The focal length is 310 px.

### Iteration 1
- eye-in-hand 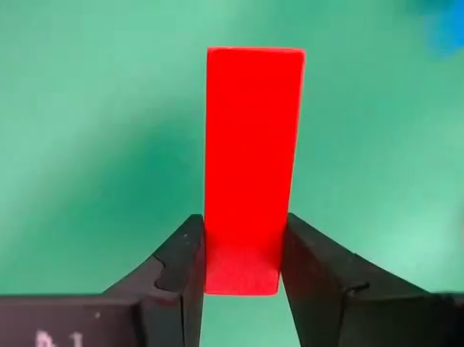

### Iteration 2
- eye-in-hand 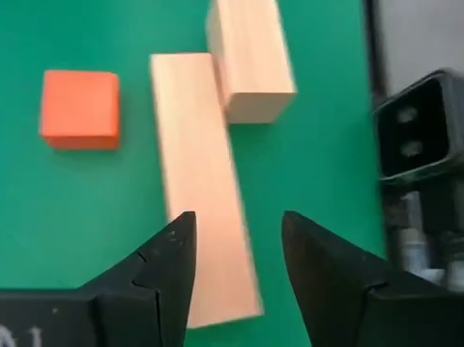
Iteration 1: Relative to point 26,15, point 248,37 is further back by four centimetres.
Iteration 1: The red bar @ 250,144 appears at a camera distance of nine centimetres.
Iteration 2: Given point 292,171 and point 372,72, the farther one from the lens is point 372,72.
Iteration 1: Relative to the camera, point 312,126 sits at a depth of nineteen centimetres.
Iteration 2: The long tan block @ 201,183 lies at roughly thirteen centimetres from the camera.
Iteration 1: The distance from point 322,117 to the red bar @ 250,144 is twelve centimetres.
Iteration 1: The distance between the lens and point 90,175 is fourteen centimetres.
